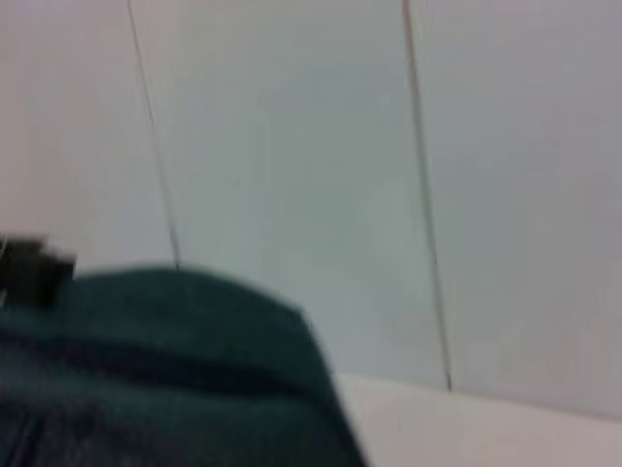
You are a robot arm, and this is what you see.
Depth reading at the point at (371, 146)? (in centimetres)
46.2
Which sits further from the lens, the point at (578, 25) or the point at (390, 370)?
point at (390, 370)
the point at (411, 160) further than 30 cm from cam
(Y/N)
Y
Work out how far the point at (344, 207) is from the camera's viewpoint. (in centimetres)
49.9
Please report the distance between the lens and the point at (345, 114). (in centimetres)
47.0
